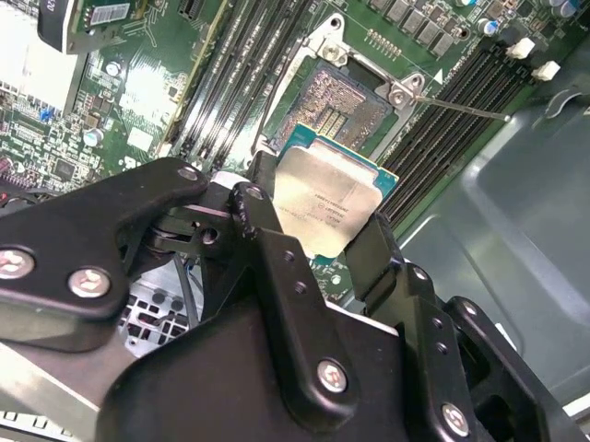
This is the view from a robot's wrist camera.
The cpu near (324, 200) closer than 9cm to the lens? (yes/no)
No.
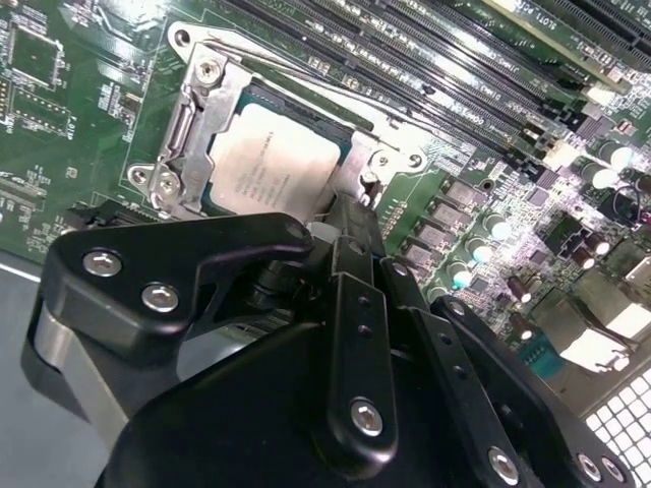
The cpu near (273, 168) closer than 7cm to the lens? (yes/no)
No.
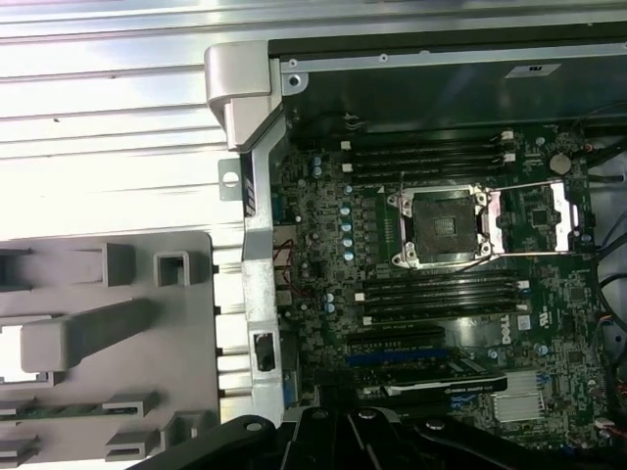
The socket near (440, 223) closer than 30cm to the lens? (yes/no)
No.
